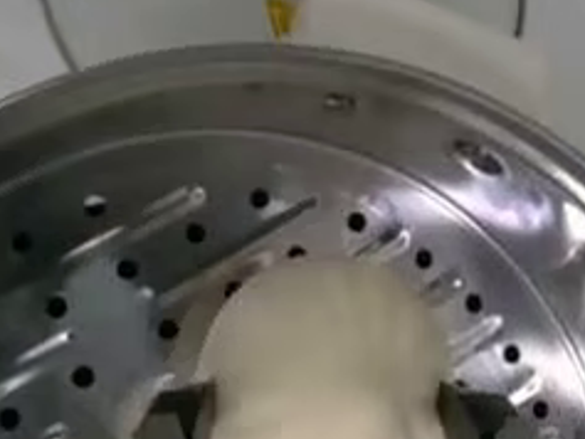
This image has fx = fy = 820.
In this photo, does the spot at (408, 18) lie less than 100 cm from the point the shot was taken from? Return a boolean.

True

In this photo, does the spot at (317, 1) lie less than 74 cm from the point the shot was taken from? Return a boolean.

True

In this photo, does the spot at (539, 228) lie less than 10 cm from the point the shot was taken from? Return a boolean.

False

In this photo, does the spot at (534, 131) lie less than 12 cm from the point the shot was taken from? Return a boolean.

False

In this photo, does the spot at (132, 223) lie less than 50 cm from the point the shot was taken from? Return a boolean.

True

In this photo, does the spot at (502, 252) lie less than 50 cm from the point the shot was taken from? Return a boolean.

True

